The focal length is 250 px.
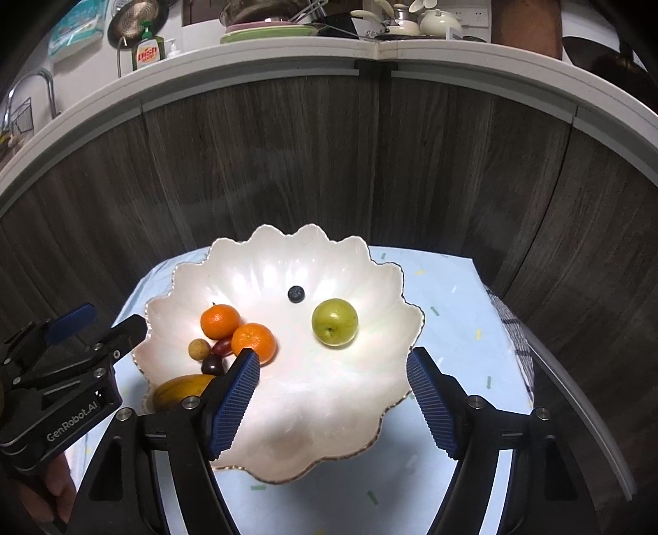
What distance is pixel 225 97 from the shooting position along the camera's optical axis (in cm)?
30.2

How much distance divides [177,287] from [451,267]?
1.228 feet

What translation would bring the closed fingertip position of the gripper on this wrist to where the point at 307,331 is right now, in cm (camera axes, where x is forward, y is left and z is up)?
(15.3, 2.9, -1.7)

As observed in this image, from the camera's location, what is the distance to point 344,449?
0.15 metres

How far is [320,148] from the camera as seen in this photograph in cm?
45.1

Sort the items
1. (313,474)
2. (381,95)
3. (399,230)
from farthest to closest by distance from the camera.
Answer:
(399,230) → (381,95) → (313,474)

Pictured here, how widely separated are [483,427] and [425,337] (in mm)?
226

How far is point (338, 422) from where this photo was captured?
0.20 meters

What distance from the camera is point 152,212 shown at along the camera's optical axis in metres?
0.36

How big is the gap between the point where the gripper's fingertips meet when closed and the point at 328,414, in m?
0.12

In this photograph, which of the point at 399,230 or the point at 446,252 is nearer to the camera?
the point at 446,252

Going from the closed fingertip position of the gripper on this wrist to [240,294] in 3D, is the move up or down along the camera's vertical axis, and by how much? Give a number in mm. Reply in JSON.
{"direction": "up", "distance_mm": 23}

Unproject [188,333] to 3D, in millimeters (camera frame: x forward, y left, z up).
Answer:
(260, 169, -59)

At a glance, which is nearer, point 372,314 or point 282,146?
point 372,314

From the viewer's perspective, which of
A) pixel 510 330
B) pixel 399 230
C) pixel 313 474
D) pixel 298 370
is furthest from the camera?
pixel 399 230

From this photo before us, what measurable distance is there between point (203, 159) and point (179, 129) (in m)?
0.07

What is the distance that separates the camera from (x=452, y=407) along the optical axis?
71 mm

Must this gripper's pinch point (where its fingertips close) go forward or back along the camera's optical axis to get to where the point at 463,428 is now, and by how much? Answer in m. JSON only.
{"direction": "back", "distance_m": 0.066}

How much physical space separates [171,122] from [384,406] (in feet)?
1.54

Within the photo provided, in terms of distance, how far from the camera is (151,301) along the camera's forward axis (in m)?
0.23

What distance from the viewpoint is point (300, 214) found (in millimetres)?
533

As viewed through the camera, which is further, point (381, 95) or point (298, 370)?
point (381, 95)

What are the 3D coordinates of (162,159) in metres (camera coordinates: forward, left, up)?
(0.313, 0.281, 0.205)

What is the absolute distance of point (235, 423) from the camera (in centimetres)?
8.1

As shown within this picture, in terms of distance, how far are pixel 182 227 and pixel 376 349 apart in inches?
15.90

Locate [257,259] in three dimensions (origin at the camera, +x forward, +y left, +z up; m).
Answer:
(0.318, 0.097, 0.031)

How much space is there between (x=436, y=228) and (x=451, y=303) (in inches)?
7.78
